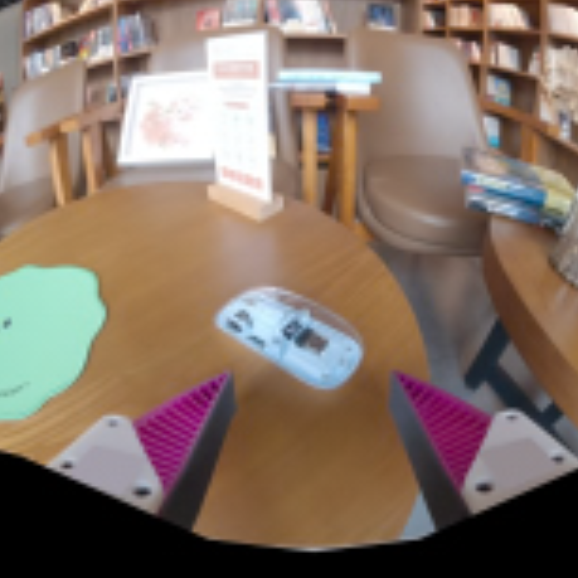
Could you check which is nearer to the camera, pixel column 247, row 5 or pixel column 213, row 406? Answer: pixel column 213, row 406
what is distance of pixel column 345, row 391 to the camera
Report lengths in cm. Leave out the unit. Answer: 21.6
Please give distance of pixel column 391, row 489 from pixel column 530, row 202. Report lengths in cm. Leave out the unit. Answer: 43.9
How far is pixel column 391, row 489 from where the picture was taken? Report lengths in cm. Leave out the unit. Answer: 16.0
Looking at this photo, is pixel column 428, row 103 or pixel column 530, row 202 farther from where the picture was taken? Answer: pixel column 428, row 103
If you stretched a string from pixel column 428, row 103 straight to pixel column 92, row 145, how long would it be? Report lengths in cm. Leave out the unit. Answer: 100.8
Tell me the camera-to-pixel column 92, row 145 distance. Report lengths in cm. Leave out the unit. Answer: 72.0
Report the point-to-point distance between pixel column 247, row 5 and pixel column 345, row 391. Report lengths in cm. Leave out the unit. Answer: 189.4
